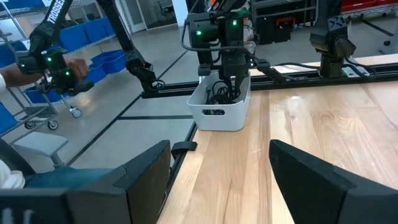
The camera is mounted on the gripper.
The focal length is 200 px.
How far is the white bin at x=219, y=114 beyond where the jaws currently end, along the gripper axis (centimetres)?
35.4 centimetres
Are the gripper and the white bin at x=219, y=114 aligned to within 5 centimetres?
no
